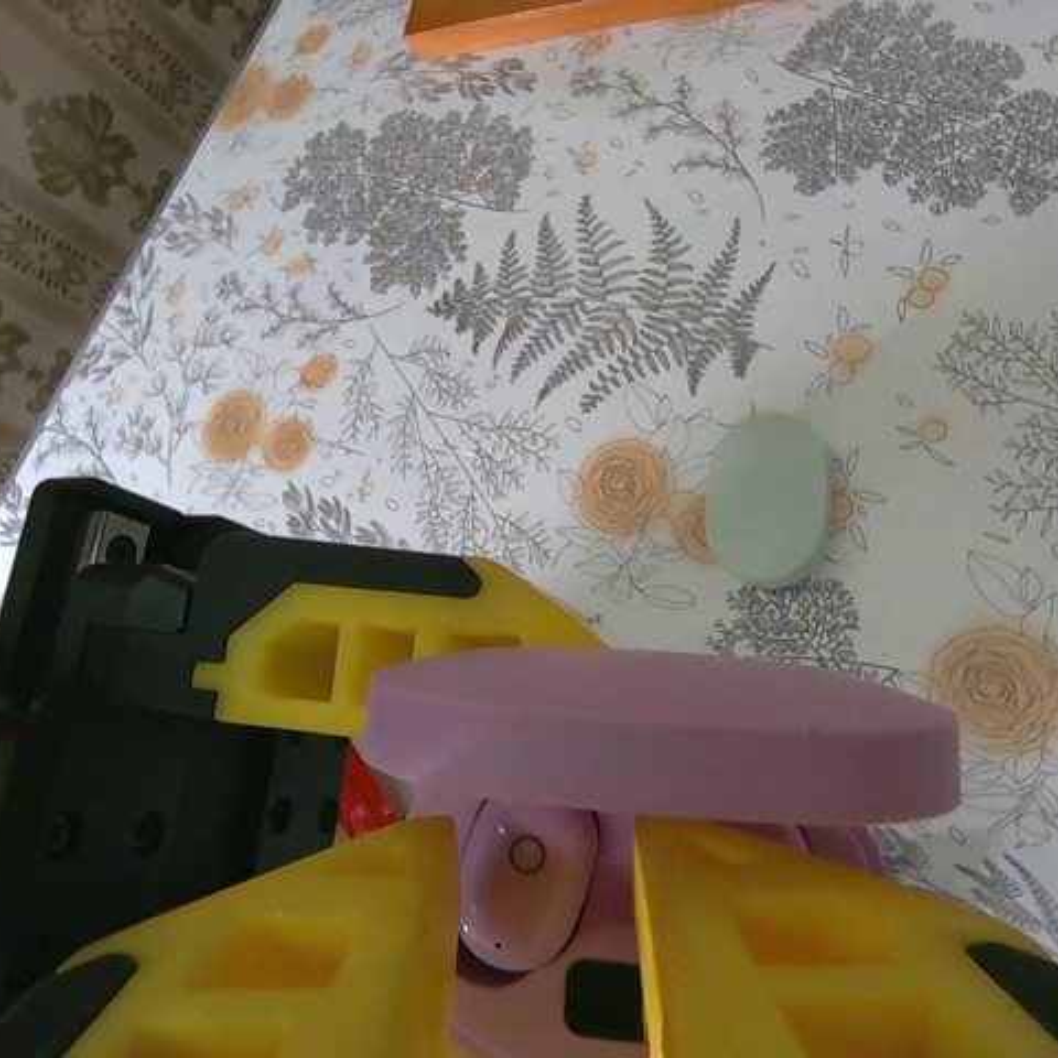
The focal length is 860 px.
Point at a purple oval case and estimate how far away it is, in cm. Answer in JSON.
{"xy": [633, 732], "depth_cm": 7.0}
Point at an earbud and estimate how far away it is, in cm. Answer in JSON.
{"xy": [508, 904], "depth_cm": 10.1}
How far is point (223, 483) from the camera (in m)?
0.432
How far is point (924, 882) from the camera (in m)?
0.262
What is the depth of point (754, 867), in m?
0.076
